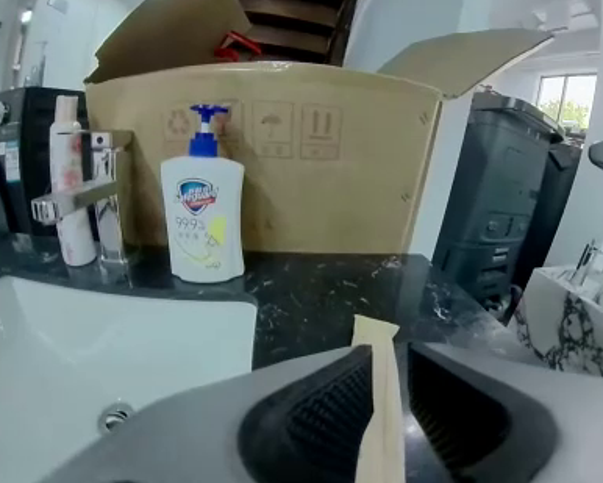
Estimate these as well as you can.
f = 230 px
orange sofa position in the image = No orange sofa in view.
the cardboard box located at <297, 174> / the spot at pixel <391, 99> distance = 15.8cm.
range to the spot at pixel <367, 157> = 30.2cm.
Euclidean distance the spot at pixel <185, 218> to the spot at pixel <344, 157> = 20.6cm.
